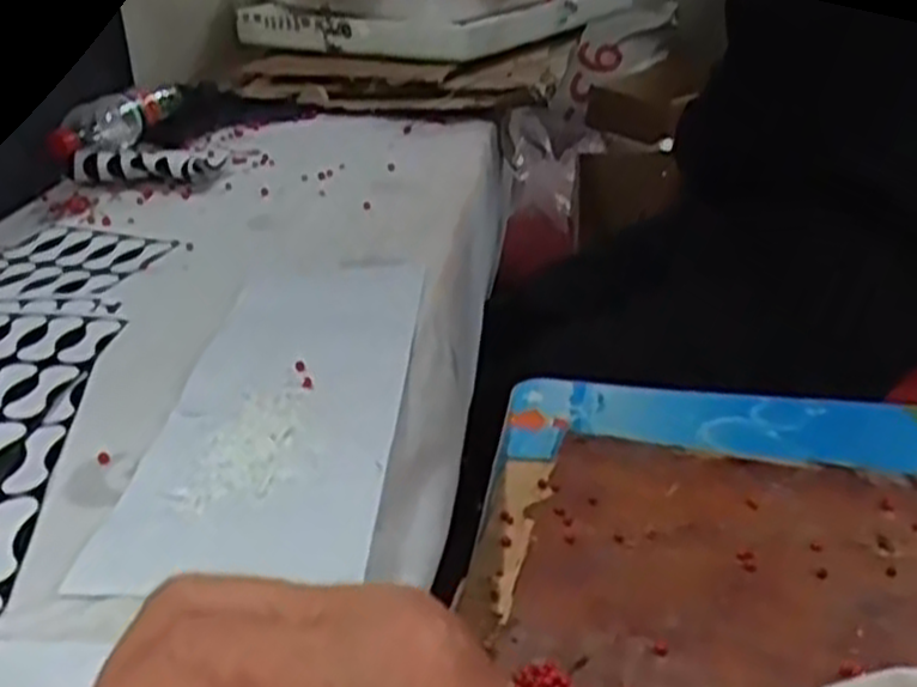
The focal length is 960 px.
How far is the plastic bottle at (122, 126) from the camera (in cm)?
116.8
